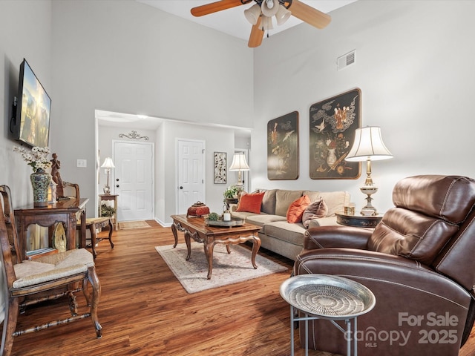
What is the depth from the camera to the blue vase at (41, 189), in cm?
226.4
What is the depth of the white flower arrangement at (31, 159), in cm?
225.6
